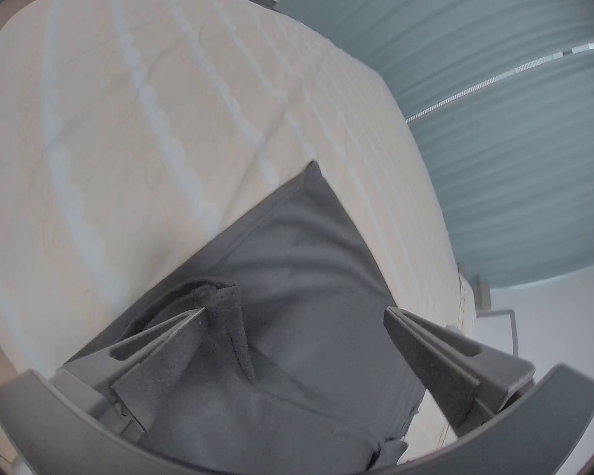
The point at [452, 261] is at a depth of 101.9 cm.
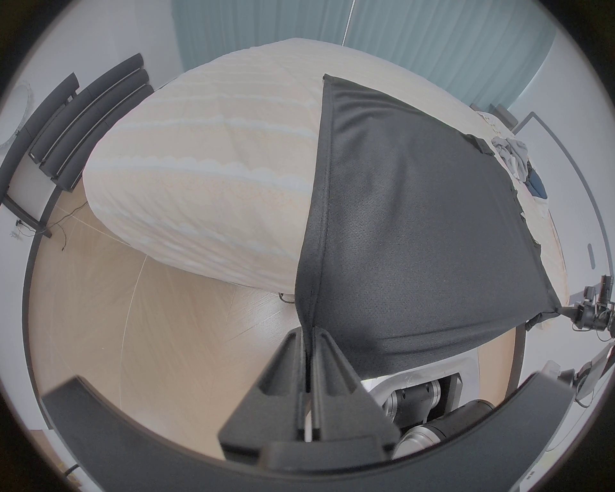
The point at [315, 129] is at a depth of 17.5 cm.
